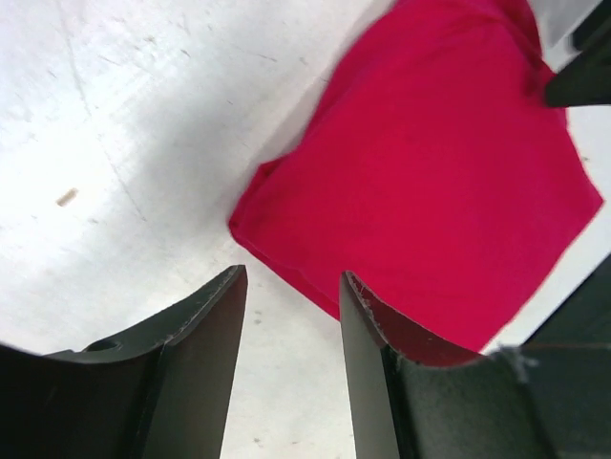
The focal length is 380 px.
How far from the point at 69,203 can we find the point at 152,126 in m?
0.06

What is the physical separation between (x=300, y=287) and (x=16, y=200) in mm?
162

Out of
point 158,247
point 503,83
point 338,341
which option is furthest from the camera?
point 338,341

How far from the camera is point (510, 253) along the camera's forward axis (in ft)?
0.90

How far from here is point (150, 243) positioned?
212 millimetres

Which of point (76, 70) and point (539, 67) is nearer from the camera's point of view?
point (76, 70)

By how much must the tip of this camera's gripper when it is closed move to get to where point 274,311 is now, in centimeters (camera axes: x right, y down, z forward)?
(-1.4, 3.4, 10.1)

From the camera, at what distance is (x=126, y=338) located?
0.08 m

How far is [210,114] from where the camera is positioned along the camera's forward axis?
0.20 m

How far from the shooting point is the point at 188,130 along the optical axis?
20.2 cm

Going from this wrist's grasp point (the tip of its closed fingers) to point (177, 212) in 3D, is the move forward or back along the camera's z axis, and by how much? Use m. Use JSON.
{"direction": "forward", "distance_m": 0.063}

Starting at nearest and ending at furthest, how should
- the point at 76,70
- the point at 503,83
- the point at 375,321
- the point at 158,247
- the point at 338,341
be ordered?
the point at 375,321 → the point at 76,70 → the point at 158,247 → the point at 503,83 → the point at 338,341

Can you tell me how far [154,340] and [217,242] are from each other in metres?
0.15

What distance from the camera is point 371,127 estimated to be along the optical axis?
0.22 metres

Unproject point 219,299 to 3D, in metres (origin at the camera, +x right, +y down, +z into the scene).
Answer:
(-0.024, 0.019, 0.107)

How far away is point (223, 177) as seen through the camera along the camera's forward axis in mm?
216

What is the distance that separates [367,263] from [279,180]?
80mm

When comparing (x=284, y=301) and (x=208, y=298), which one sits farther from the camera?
(x=284, y=301)

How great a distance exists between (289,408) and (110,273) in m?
0.16

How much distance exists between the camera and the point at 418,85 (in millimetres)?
224

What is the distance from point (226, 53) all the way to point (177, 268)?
4.84 inches

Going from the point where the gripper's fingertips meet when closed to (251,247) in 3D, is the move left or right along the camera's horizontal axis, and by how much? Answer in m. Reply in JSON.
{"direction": "left", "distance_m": 0.027}

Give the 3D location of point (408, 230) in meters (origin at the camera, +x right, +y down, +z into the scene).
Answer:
(0.069, -0.002, 0.249)

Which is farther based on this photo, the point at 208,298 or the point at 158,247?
the point at 158,247

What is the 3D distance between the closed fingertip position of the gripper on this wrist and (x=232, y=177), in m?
0.09

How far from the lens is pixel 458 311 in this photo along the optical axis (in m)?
0.28

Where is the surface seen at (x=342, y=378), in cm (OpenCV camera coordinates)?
(3.0, 11.0, 28.6)
